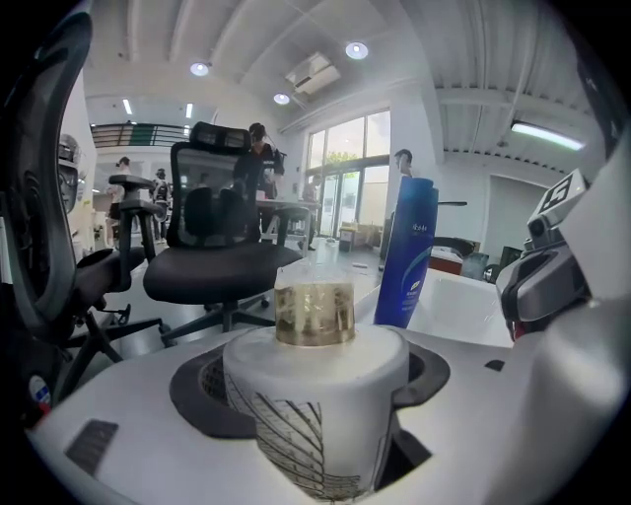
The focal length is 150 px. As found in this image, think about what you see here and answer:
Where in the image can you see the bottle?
[315, 395]

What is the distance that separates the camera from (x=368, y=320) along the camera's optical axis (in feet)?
0.646

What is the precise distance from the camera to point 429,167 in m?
2.615

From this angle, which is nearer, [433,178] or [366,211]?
[433,178]

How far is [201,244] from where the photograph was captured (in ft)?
2.111

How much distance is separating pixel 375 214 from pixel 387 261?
4326 millimetres

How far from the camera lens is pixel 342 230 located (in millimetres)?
3376

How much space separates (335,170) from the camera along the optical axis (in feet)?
15.134

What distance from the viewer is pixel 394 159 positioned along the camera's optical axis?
3.121 meters

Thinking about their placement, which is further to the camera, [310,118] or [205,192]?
[310,118]

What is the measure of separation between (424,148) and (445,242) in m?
4.095

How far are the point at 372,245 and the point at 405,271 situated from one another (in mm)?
4223

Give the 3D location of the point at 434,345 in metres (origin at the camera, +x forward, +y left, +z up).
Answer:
(0.060, -0.064, -0.049)

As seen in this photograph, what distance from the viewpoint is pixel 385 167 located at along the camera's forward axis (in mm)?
3568

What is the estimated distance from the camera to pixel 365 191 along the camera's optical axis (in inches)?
161.55

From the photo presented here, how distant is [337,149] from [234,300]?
5552mm

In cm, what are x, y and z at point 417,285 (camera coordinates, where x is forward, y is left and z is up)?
(14.4, -11.2, -3.4)
